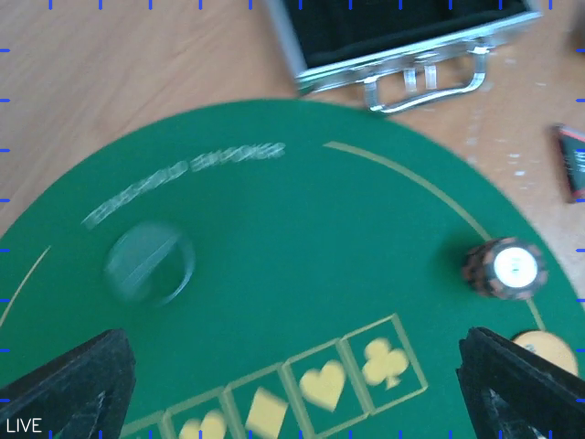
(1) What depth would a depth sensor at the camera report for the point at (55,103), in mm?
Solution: Roughly 307 mm
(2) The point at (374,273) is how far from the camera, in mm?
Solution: Roughly 271 mm
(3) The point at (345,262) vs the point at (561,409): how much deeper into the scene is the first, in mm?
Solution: Roughly 209 mm
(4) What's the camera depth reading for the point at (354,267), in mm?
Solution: Roughly 272 mm
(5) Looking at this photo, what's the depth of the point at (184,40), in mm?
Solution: Roughly 320 mm
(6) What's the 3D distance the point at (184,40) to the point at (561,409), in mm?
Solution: Roughly 354 mm
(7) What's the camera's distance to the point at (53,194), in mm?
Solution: Roughly 286 mm
